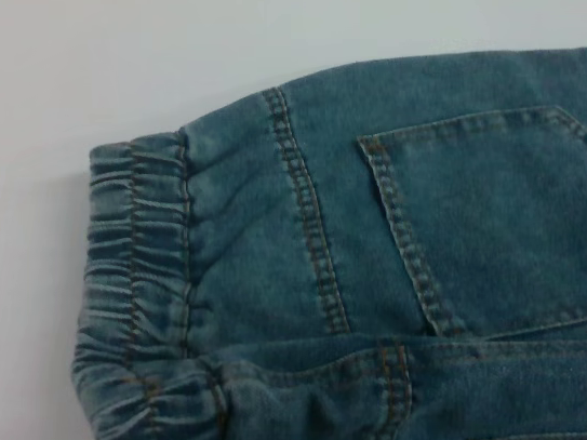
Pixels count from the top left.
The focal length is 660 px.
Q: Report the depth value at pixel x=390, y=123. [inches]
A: 12.9 in
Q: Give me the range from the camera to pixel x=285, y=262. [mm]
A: 279 mm
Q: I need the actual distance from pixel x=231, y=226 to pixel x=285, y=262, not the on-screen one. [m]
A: 0.028 m
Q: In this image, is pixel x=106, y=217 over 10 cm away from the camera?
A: Yes
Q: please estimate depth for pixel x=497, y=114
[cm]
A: 33.6 cm
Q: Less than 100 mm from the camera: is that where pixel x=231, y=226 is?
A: No
